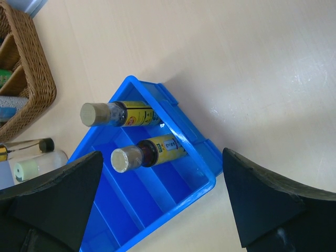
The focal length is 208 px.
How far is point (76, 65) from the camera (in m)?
0.488
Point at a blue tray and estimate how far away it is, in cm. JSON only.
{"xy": [152, 194], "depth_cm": 40.4}
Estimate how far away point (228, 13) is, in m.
0.305
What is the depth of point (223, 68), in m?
0.315
